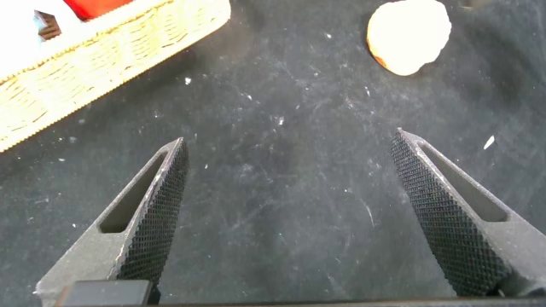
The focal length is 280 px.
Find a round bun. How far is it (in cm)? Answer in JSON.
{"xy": [410, 25], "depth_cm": 26.7}
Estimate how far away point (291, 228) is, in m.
0.223
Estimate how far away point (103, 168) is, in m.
0.211
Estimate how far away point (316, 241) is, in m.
0.223
